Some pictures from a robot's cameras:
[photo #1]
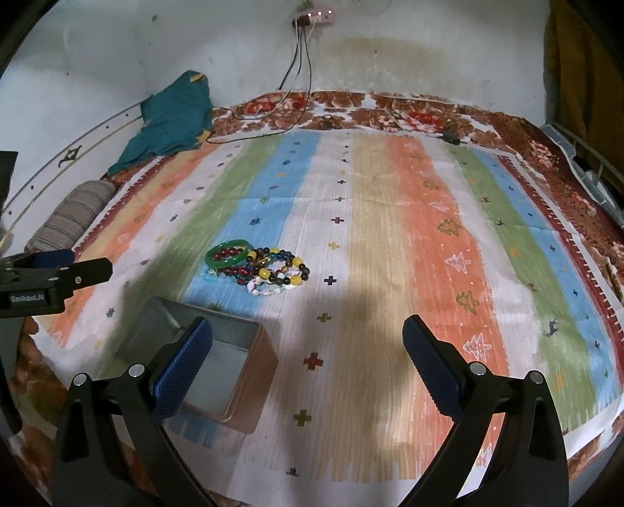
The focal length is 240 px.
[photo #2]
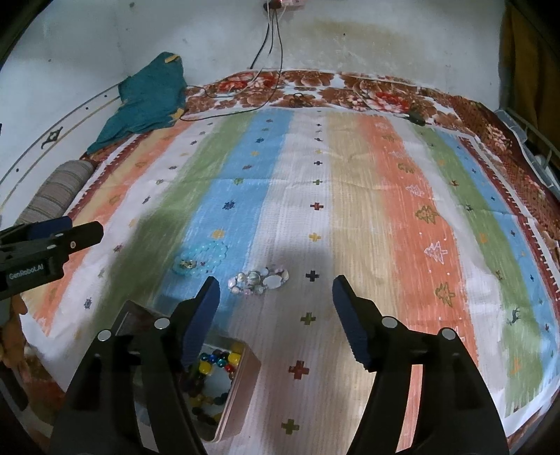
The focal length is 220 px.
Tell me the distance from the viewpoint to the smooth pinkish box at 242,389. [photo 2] Maybe 13.2 centimeters.
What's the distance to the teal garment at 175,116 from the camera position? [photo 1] Looks like 76.5 centimeters.
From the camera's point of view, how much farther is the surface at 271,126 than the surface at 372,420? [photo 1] The surface at 271,126 sits 60.1 centimeters further back.
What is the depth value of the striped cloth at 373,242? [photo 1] Its depth is about 34.3 centimeters.
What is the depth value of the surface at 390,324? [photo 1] Around 25.0 centimeters.
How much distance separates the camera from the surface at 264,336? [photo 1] About 19.3 centimeters.
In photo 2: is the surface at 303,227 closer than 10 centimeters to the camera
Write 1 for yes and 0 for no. 0
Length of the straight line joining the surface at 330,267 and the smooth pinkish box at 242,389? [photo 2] I'd say 17.4 centimeters.
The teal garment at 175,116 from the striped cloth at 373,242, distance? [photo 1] 96.1 centimeters
